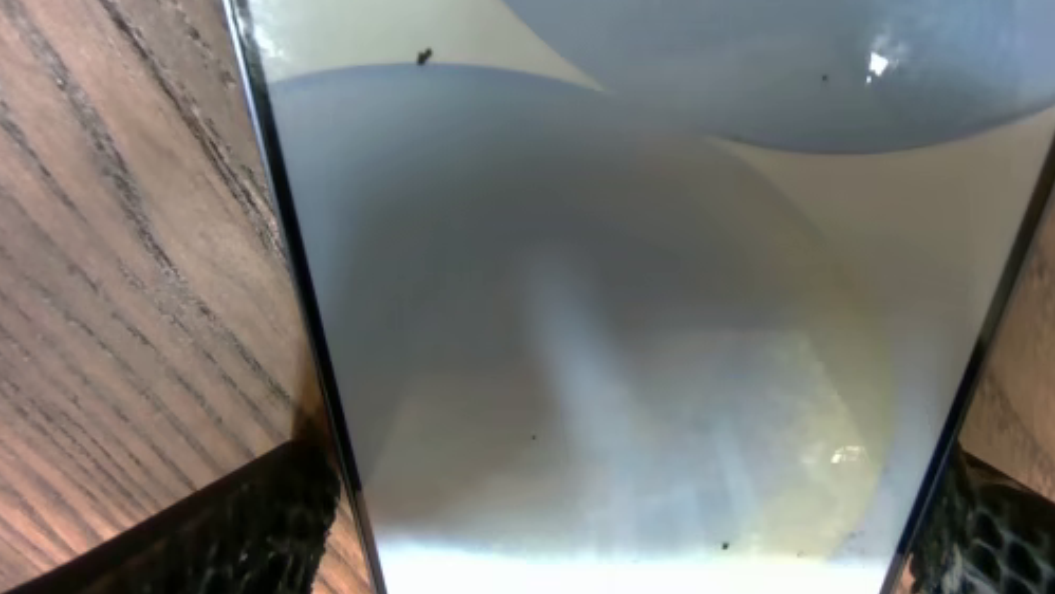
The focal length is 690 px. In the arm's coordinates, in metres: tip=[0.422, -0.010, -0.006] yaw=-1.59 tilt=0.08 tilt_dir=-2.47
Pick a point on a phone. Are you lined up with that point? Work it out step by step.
Phone: at (667, 104)
Where the gripper would land: (622, 478)
Gap right in the picture ≈ 0.004 m
Gap up in the picture ≈ 0.055 m
Picture right, in the arm's axes = (cos(yaw), sin(yaw)) = (cos(-1.59), sin(-1.59)) = (-0.019, -1.000)
Picture up, in the arm's axes = (-sin(yaw), cos(yaw)) = (1.000, -0.019)
Move = gap right · picture right + gap up · picture up = 0.004 · (-0.019, -1.000) + 0.055 · (1.000, -0.019) = (0.055, -0.005) m
Target = tip + move = (0.422, -0.010) + (0.055, -0.005) = (0.477, -0.015) m
Distance to move = √(0.055² + (-0.005)²) = 0.055 m
Lined up (within 0.02 m)? 0.055 ≥ 0.02, so no
